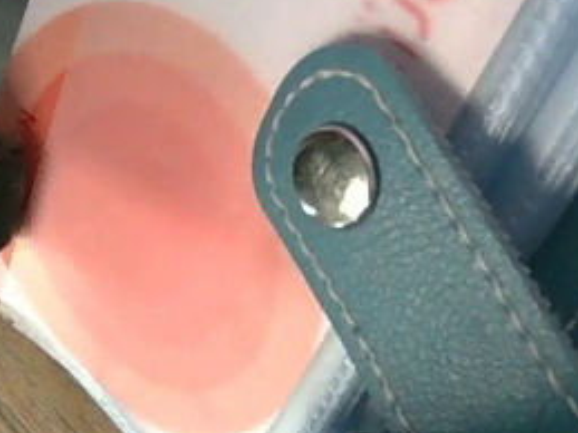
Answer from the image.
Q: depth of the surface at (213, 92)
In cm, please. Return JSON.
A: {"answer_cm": 9.3}
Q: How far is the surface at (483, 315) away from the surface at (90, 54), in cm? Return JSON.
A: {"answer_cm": 5.8}
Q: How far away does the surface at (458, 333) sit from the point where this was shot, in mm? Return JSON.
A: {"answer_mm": 74}
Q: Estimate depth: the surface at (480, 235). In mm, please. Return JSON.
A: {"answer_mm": 72}
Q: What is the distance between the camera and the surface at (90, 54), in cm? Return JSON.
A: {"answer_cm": 10.4}
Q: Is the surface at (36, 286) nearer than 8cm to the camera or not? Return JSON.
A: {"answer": false}
